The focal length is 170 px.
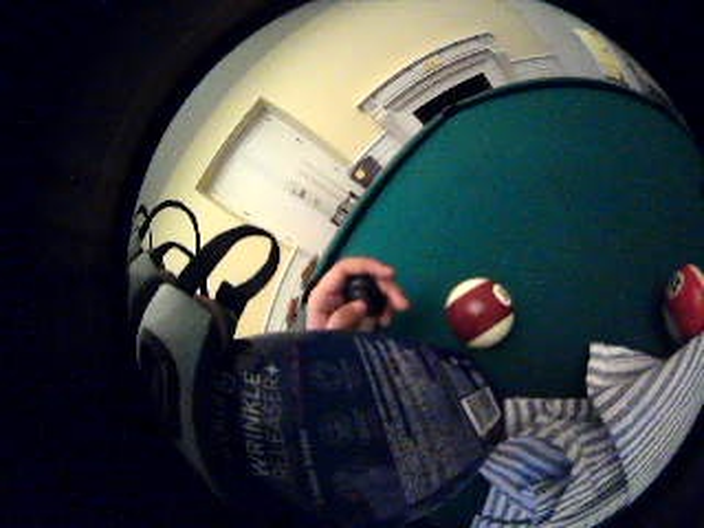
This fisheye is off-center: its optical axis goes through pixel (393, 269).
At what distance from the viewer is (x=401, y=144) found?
1937 mm

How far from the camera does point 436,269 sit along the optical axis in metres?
0.242

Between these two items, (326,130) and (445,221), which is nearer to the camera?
(445,221)

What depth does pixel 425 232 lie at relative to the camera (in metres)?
0.306

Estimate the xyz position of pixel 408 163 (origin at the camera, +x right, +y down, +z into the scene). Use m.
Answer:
(0.057, -0.444, 0.617)

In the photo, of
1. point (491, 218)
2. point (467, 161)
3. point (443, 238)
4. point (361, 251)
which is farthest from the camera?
point (361, 251)

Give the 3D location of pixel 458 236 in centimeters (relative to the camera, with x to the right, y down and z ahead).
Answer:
(9.7, -5.1, 24.0)

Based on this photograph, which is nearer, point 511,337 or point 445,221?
point 511,337

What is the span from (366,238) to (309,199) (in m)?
2.164

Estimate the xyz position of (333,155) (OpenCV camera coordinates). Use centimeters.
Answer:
(-85.3, -161.3, 194.0)

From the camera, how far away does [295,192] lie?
2.005m

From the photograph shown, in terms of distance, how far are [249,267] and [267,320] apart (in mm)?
740

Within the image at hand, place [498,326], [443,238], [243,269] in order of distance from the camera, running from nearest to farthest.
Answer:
[498,326] < [443,238] < [243,269]

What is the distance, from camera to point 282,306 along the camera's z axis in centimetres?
195.1

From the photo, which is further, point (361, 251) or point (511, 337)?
point (361, 251)

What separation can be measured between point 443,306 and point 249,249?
2.468 meters

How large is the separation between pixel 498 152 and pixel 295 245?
2.371 metres

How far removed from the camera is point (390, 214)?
46.6 cm

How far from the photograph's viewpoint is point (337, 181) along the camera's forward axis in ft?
6.987

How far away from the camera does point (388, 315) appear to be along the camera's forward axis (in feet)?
0.625

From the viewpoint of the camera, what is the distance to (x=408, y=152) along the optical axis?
63.3 centimetres

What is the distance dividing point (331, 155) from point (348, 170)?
1.125 ft

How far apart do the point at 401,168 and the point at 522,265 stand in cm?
66.0
